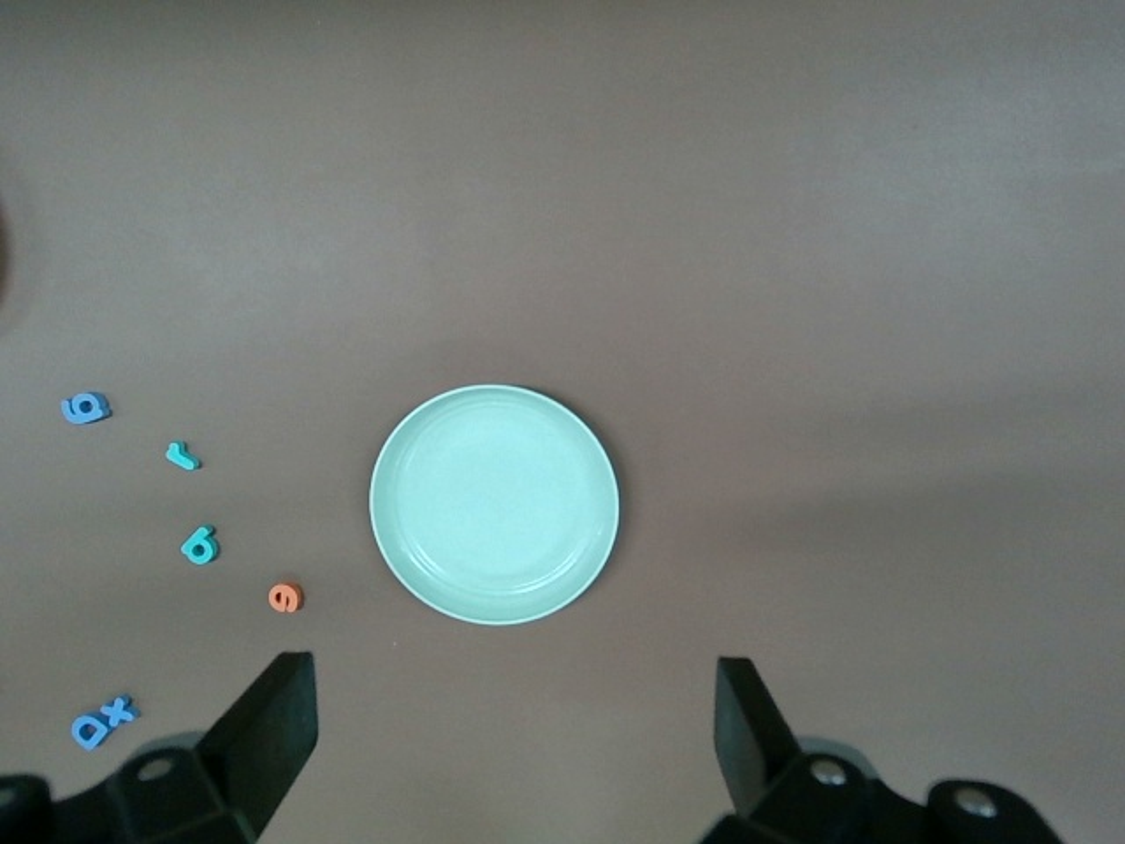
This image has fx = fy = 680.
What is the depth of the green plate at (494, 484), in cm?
54.5
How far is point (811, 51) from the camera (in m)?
0.49
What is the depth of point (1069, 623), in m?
0.56
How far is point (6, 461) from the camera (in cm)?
57.9
